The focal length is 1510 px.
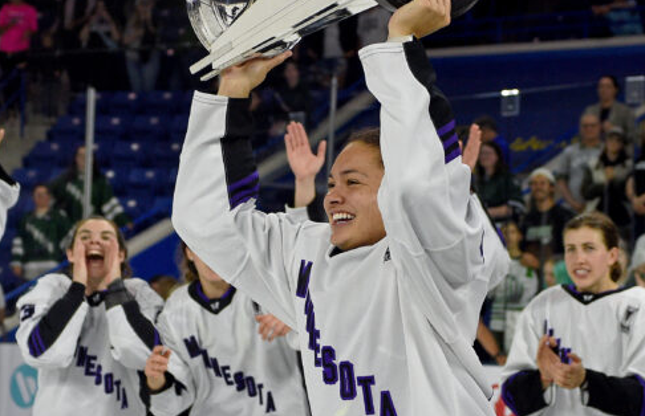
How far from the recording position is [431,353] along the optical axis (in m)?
2.61

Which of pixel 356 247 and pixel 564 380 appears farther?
pixel 564 380

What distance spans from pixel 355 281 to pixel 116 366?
263 centimetres

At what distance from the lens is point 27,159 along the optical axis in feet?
33.5

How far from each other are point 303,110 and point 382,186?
7092 millimetres

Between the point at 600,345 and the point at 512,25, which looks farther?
the point at 512,25

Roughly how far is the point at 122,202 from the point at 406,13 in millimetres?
8170

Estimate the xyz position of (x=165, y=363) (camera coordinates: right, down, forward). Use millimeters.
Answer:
(-508, 505, 4900)

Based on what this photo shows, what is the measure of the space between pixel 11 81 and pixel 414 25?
8.33 meters

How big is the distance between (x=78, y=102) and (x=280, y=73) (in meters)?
1.36

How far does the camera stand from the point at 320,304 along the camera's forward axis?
277 cm

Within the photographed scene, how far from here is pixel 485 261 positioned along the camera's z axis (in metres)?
2.56

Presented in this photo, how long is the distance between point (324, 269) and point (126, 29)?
12.8 m

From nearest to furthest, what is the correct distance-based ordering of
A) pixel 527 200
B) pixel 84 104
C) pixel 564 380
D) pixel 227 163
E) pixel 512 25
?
pixel 227 163, pixel 564 380, pixel 527 200, pixel 84 104, pixel 512 25

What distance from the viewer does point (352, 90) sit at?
918 centimetres

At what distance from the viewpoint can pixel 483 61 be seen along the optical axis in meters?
13.0

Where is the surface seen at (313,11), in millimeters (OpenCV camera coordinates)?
(-14, -326, 2511)

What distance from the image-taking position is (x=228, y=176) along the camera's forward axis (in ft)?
9.54

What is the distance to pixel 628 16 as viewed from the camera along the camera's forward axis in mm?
13712

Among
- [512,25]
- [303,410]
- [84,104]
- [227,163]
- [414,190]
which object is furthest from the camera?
[512,25]

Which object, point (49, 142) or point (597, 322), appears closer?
point (597, 322)

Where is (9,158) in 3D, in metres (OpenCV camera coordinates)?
(-2.10, -0.33, 10.29)

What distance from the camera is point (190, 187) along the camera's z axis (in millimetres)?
2897
